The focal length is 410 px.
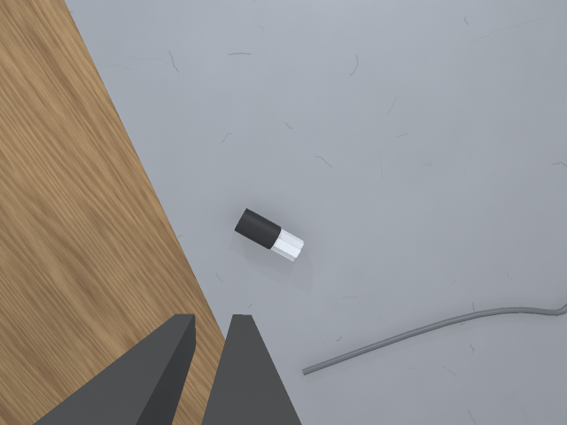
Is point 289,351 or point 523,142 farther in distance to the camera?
point 289,351

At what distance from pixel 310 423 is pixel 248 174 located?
0.166 meters

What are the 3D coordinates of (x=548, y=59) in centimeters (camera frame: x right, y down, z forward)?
(13.9, -8.0, 21.4)

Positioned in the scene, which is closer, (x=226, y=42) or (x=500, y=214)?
(x=226, y=42)

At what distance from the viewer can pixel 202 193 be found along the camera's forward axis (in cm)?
23.0

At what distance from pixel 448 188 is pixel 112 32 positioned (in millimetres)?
198

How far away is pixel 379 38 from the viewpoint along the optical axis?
211 mm

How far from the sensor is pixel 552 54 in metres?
0.214

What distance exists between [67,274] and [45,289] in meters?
0.017

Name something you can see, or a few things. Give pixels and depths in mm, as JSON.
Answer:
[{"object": "plug", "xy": [268, 235], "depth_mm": 221}]

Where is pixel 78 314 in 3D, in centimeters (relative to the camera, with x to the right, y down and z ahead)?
(-12.4, 6.2, 24.8)

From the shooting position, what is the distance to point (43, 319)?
248mm

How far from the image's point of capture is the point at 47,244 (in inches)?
9.35

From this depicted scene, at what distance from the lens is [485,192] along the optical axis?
0.230 m

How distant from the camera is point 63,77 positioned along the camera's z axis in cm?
21.7

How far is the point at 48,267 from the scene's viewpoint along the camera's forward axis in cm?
24.1

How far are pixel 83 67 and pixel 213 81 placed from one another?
0.068m
